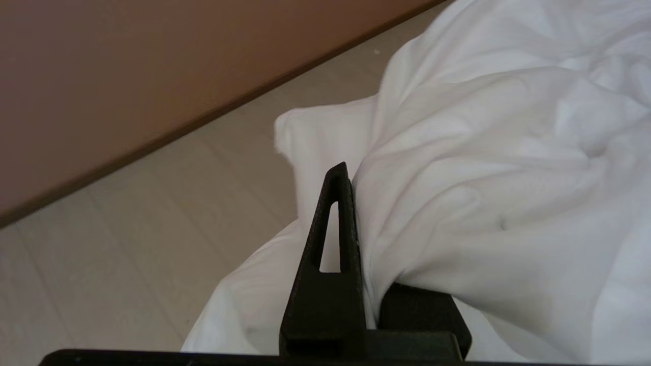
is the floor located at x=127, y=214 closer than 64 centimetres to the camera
No
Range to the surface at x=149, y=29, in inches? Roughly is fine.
35 inches
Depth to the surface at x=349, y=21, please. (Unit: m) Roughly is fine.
1.45 metres
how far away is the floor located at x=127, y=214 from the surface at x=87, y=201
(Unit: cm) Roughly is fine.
15 centimetres
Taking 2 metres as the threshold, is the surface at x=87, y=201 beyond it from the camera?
No
